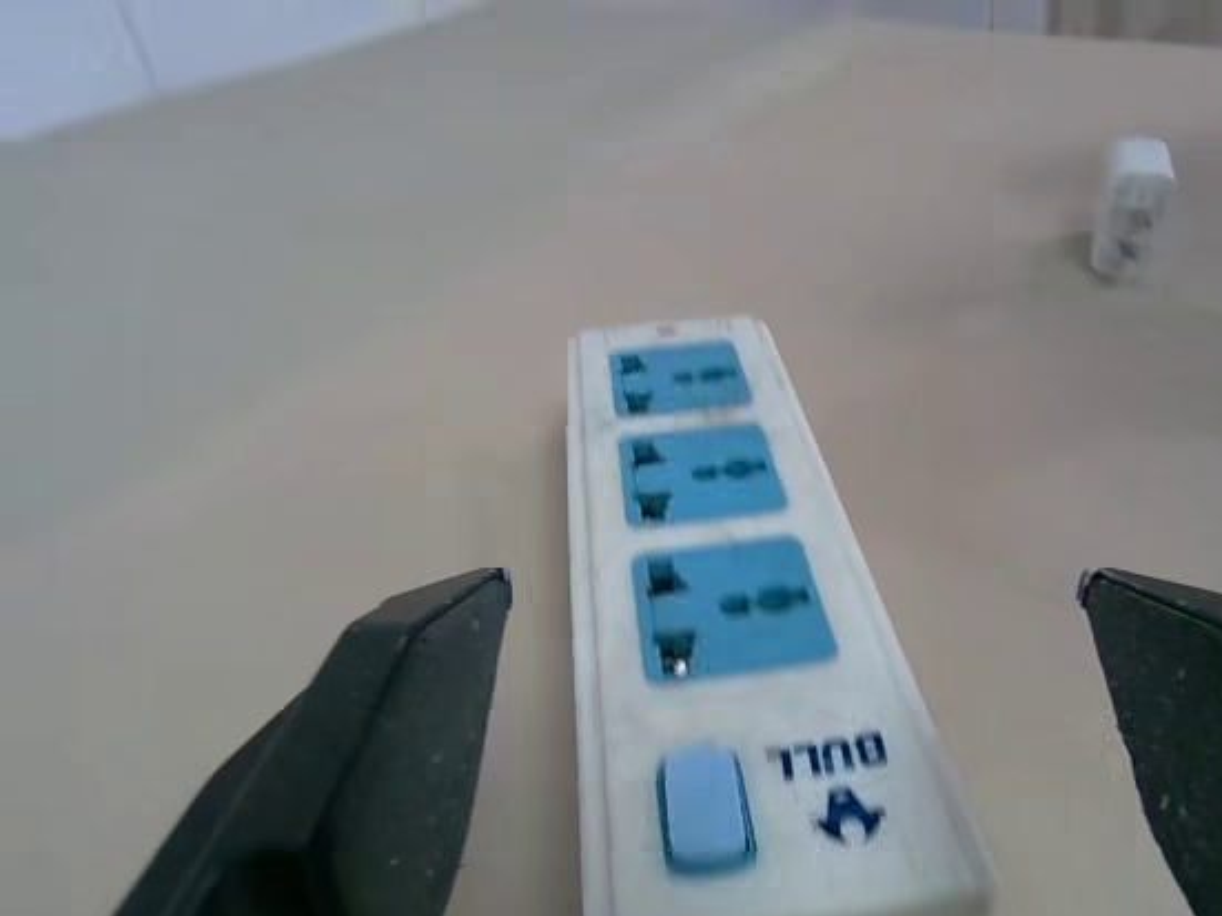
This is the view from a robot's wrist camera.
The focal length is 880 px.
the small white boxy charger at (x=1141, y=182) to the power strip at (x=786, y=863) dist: 0.27 m
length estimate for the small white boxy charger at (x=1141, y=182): 0.05 m
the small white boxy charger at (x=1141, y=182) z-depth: 0.29 m
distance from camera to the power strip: 0.11 m
